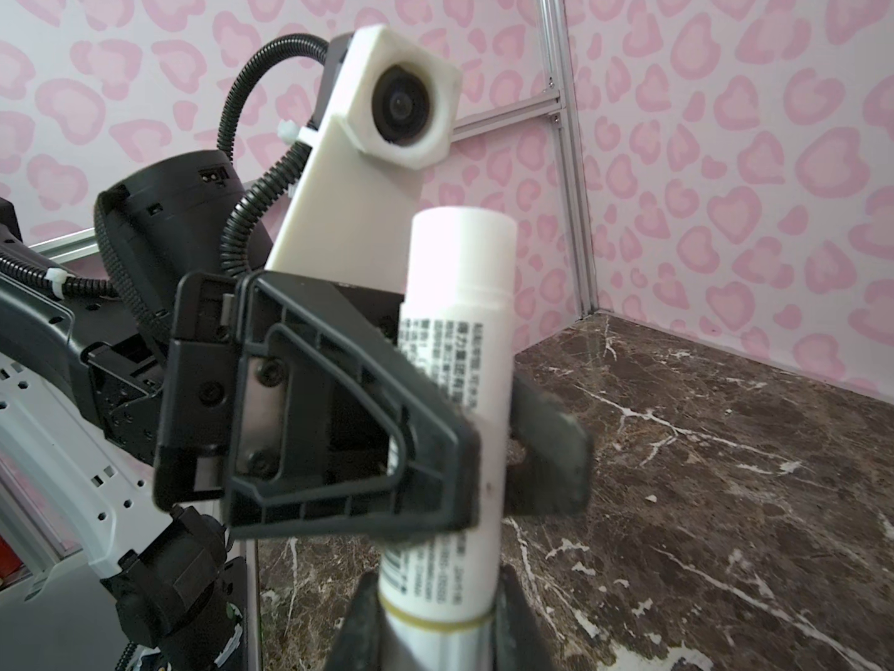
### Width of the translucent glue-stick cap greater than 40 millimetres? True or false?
false

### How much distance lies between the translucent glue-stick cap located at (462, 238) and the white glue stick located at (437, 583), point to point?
about 60 millimetres

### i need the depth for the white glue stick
about 76 millimetres

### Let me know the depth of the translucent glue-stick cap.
about 84 millimetres

